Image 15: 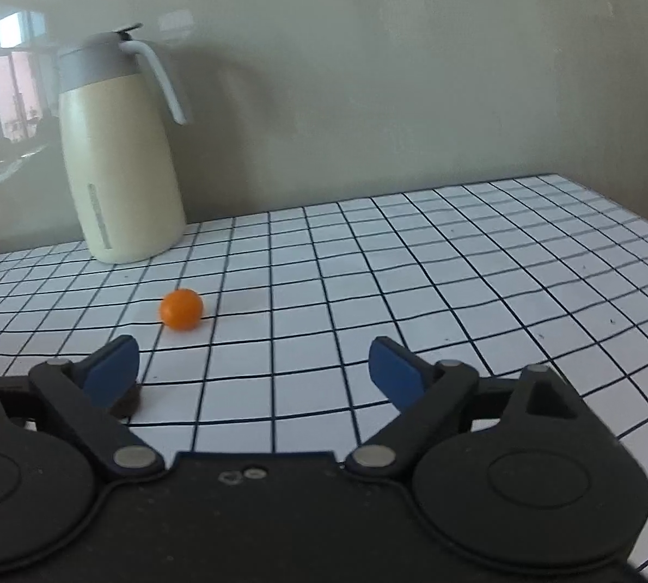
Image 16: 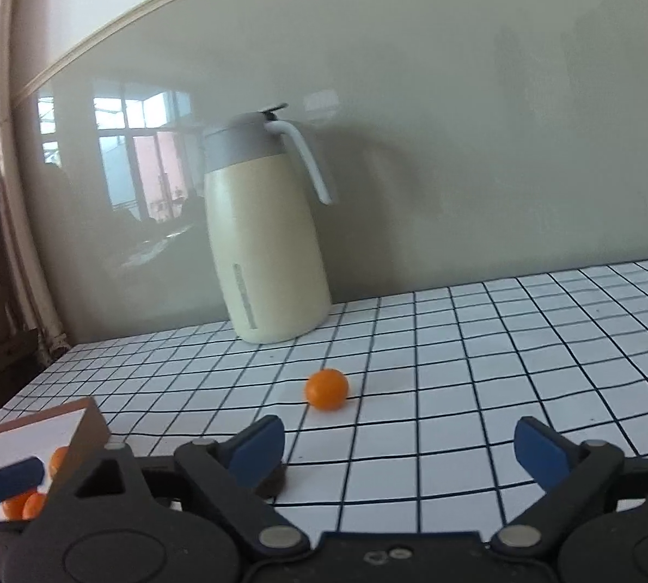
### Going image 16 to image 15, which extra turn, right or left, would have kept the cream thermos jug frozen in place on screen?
left

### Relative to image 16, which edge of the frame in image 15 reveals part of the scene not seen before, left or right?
right

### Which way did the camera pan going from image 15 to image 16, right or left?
left

